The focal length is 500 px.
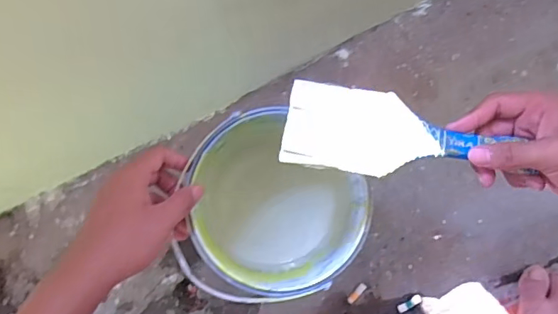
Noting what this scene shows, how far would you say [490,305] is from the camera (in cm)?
59.2

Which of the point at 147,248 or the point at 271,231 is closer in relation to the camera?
the point at 147,248

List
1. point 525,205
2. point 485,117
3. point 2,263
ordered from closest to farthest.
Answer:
point 485,117 → point 525,205 → point 2,263

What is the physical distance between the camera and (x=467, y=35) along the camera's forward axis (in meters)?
0.659

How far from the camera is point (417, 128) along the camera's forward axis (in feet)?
1.332

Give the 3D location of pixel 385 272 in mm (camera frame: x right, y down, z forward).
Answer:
(139, 151, 640)

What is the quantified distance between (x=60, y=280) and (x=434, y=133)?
1.029 ft

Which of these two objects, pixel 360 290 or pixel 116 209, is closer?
pixel 116 209

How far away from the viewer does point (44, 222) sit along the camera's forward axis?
722 millimetres

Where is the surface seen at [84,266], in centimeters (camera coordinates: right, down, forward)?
(-14.8, 8.3, 38.5)

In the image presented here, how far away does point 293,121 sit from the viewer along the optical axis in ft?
1.366

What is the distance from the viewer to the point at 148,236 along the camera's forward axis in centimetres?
42.4

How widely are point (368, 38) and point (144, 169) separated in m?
0.385

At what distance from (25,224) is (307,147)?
19.76 inches

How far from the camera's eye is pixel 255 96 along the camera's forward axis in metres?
0.706

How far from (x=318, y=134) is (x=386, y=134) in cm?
5.7

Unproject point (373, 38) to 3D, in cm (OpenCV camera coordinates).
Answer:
(13.0, -16.3, 68.3)

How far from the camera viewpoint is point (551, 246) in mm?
604

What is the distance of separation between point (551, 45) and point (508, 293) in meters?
0.326

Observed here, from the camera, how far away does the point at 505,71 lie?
2.113ft

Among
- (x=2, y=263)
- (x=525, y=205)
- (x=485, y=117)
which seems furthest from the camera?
(x=2, y=263)

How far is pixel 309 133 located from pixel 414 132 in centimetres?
8.6
